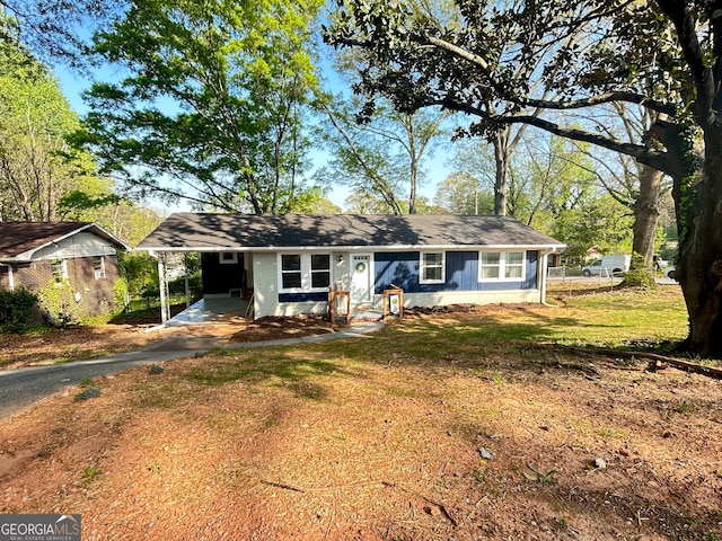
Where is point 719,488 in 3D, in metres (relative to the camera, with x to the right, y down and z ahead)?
(2.85, 1.74, 2.55)

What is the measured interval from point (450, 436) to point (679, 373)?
4154mm

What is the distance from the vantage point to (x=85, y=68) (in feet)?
26.0

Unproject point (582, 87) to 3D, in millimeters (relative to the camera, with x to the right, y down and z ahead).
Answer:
(4765, -3941, 6891)

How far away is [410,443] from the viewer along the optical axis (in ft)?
10.8

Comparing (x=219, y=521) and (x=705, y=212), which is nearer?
(x=219, y=521)

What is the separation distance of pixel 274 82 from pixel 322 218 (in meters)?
7.45

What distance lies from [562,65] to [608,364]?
6.34m

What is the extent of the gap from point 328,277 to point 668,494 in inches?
408

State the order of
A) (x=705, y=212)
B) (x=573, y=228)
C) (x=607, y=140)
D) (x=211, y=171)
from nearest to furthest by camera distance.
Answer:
(x=705, y=212) → (x=607, y=140) → (x=211, y=171) → (x=573, y=228)

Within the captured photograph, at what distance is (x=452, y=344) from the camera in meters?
7.66

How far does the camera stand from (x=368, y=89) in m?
7.70

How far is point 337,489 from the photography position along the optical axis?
2646 mm

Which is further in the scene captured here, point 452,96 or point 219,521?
point 452,96

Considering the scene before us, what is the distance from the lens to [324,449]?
10.5 ft

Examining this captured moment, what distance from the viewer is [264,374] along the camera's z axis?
5.59m

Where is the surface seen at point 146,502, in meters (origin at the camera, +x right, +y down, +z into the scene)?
(-1.67, 1.80, 2.49)

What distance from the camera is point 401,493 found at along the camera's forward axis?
8.54 feet

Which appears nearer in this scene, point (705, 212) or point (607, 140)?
point (705, 212)

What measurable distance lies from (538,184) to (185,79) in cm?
2902

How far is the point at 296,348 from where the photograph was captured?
25.5 ft

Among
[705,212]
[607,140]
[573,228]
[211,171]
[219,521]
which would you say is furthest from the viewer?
[573,228]

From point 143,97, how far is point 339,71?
37.4ft
